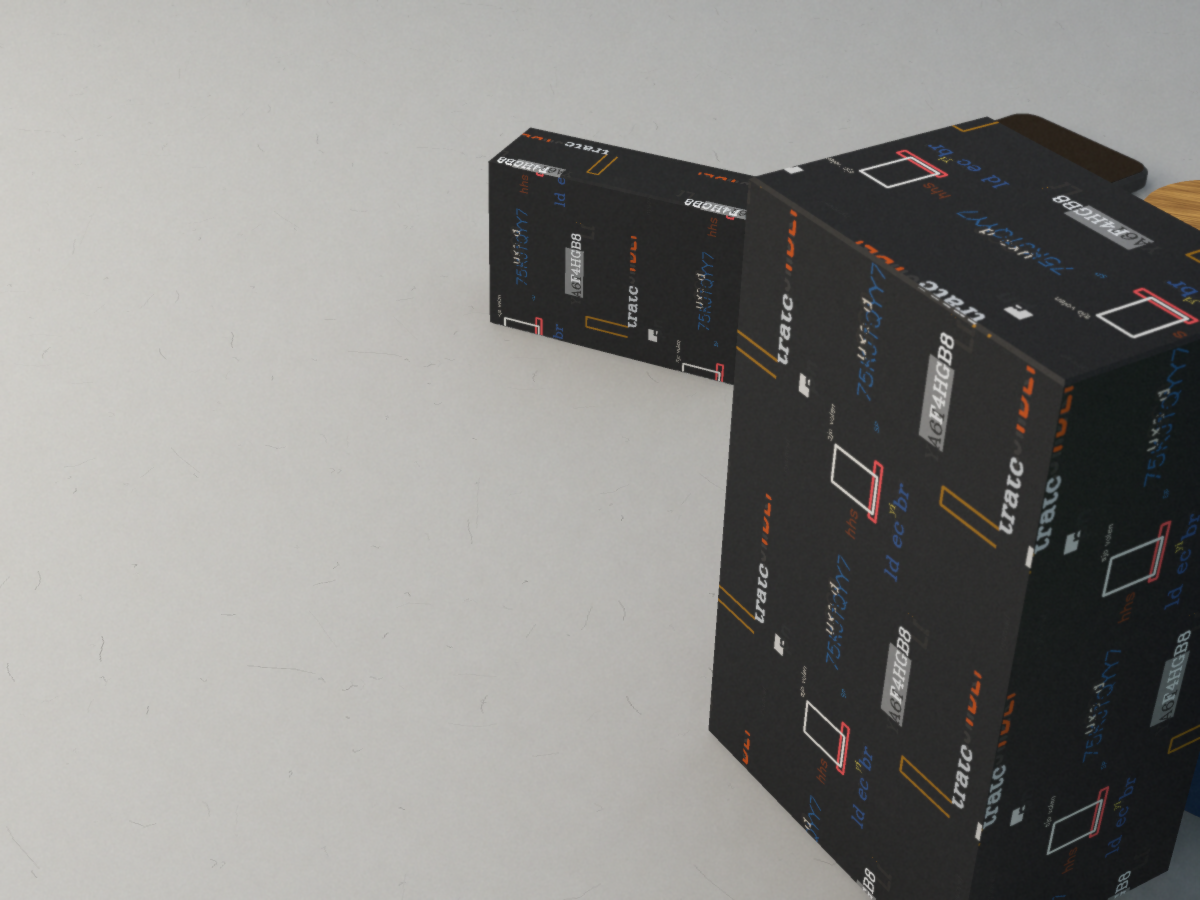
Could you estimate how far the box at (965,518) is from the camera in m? 0.373 meters
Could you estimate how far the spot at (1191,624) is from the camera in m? 0.403 meters
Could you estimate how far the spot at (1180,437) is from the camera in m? 0.366 meters
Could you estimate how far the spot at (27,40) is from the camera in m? 0.871 meters
